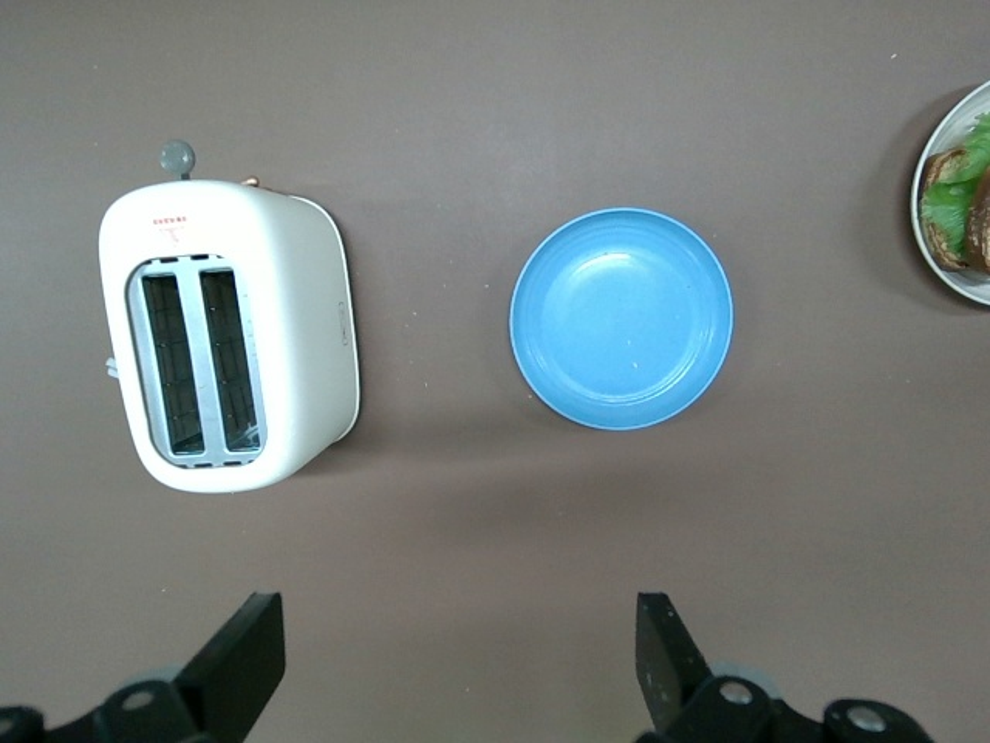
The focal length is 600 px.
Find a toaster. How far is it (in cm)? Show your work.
Position in the image: (225, 274)
Endpoints: (216, 181), (245, 490)
Apparent span = sqrt((245 - 216)^2 + (490 - 181)^2) = 310 px
Real span ≈ 21.5 cm
Distance = focal length * real span / apparent span = 600 * 21.5 / 310 = 41.6 cm
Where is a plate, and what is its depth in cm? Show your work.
Position in the image: (621, 318)
Endpoints: (511, 318), (732, 318)
Apparent span = 732 - 511 = 221 px
Real span ≈ 19.7 cm
Distance = focal length * real span / apparent span = 600 * 19.7 / 221 = 53.5 cm
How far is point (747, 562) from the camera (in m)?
0.593
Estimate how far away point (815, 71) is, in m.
0.511
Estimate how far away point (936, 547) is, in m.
0.581
